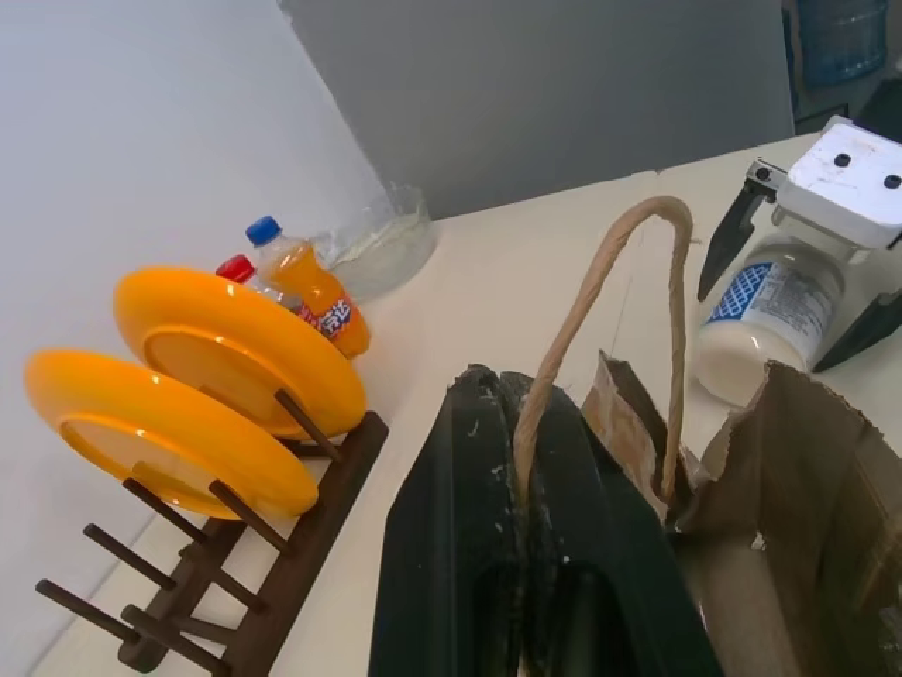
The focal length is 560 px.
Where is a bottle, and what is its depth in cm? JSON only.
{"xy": [289, 267], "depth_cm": 46.3}
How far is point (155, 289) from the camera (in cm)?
32.7
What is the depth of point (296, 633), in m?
0.348
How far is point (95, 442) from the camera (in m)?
0.331
